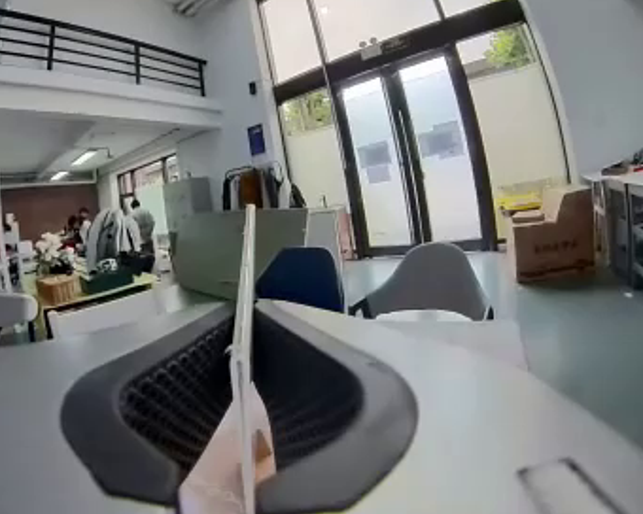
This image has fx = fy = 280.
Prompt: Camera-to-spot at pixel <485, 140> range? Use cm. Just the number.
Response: 304

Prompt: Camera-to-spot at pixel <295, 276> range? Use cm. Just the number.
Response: 134

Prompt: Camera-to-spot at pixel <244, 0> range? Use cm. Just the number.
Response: 328

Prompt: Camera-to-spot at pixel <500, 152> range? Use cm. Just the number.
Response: 302

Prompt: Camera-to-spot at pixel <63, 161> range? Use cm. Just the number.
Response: 406

